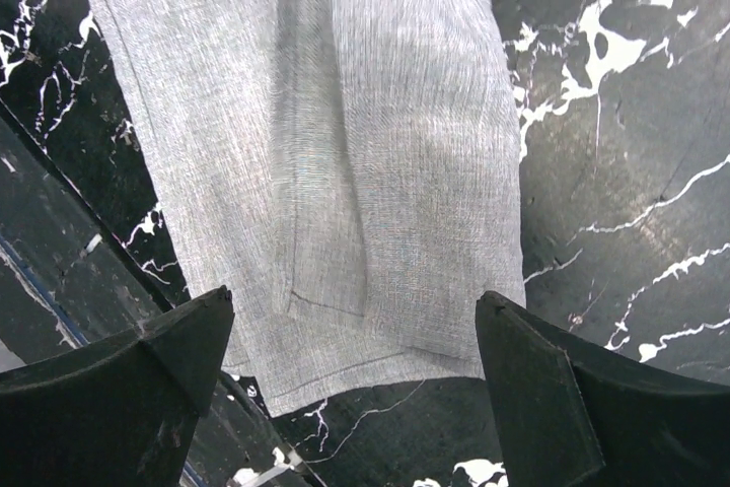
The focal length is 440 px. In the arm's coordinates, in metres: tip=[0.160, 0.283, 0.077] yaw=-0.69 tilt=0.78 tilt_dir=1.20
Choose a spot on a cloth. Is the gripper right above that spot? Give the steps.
Cloth: at (322, 109)
Spot straight below the gripper: (394, 267)
Gap right in the image ≈ -0.029 m
Gap up in the image ≈ 0.073 m
Image right, in the arm's axes = (cos(yaw), sin(yaw)) = (cos(-0.69), sin(-0.69)) = (0.771, -0.637)
Image up, in the arm's axes = (-sin(yaw), cos(yaw)) = (0.637, 0.771)
Move = gap right * image right + gap up * image up = -0.029 * (0.771, -0.637) + 0.073 * (0.637, 0.771) = (0.024, 0.075) m
Goal = tip + move = (0.160, 0.283) + (0.024, 0.075) = (0.184, 0.358) m
Length of the move = sqrt(0.024^2 + 0.075^2) = 0.079 m
Lined up (within 0.02 m)? 0.079 >= 0.02, so no
